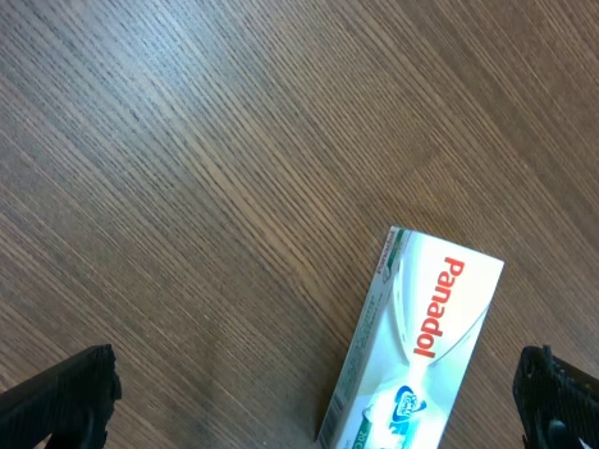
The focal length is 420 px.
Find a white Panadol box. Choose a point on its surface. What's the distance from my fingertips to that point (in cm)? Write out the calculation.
Where the fingertips would meet: at (314, 368), depth: about 9.5 cm
White Panadol box: at (435, 279), depth: about 19.0 cm
Forward = object depth - fingertip depth = 19.0 - 9.5 = 9.5 cm
Right of the fingertips: about 5.4 cm
Down from the fingertips: about -0.7 cm
Distance = sqrt(forward^2 + right^2 + down^2) = sqrt(9.5^2 + 5.4^2 + (-0.7)^2) = 10.9 cm
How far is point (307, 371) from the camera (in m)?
0.21
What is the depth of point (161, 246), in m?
0.19
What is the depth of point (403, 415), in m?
0.19
